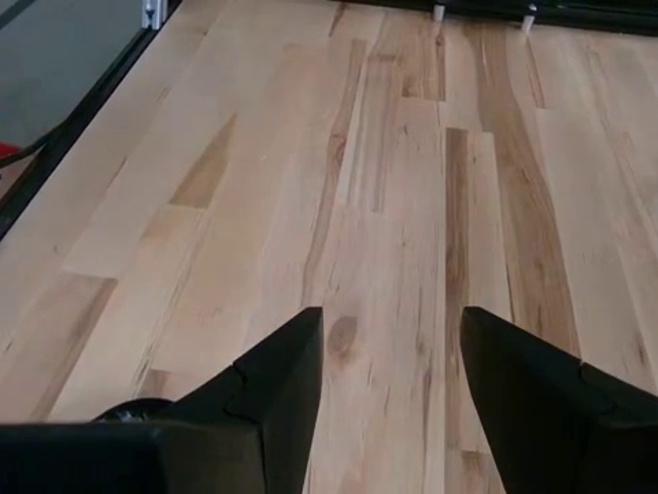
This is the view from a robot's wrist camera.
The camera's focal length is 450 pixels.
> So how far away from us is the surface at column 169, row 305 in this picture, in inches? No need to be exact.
12 inches
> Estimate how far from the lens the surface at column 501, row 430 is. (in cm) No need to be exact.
8 centimeters
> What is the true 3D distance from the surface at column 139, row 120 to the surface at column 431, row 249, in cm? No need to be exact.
28 centimeters
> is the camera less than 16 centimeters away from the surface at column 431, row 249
no
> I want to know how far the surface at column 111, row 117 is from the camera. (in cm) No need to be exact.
41 centimeters
